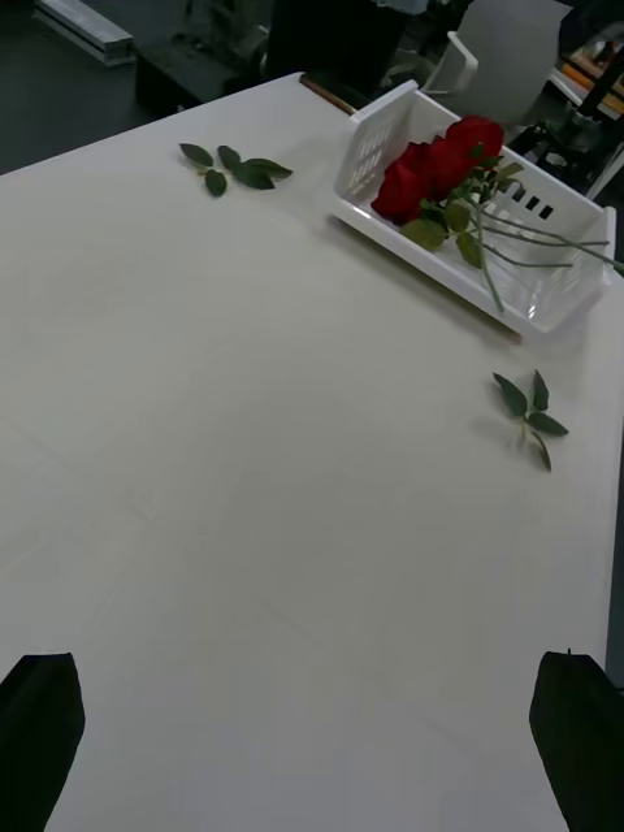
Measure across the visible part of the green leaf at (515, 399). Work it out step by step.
Actual size ≈ 5.3 cm
Edge pixels: (501, 376), (524, 415)
Size in the image = √((524 − 501)² + (415 − 376)²) = 45 px
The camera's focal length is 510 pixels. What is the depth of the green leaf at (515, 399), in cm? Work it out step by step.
Depth = focal length × actual size / size in the image = 510 × 5.3 / 45 = 60.1 cm
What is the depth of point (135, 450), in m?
0.393
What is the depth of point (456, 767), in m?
0.343
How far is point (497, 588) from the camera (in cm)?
43.7
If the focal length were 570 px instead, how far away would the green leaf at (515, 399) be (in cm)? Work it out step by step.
Depth = focal length × actual size / size in the image = 570 × 5.3 / 45 = 67.1 cm
